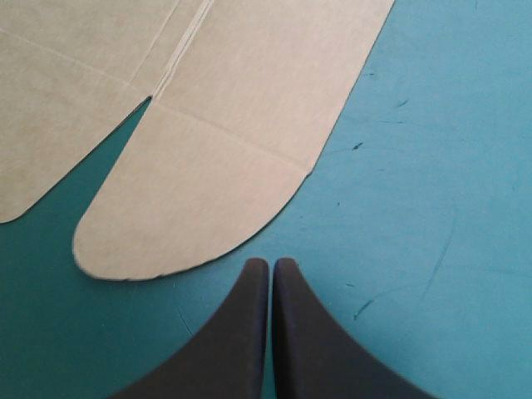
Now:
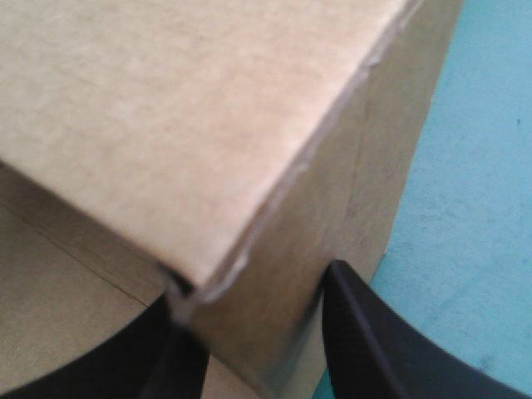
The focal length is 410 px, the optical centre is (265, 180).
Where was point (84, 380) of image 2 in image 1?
on the gripper
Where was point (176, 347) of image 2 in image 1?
on the gripper
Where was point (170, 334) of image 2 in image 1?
on the gripper
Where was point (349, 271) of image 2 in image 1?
on the gripper
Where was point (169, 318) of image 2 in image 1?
on the gripper
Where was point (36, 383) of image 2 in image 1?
on the gripper
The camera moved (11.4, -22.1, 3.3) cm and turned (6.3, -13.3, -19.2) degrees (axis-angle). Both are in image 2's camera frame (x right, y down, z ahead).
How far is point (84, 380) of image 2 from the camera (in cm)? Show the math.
Same point in image 1: it moves with the camera, so can't triangulate
Estimated depth ≈ 6.2 cm
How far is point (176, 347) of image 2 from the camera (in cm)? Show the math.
Same point in image 1: it moves with the camera, so can't triangulate
Estimated depth ≈ 7.5 cm
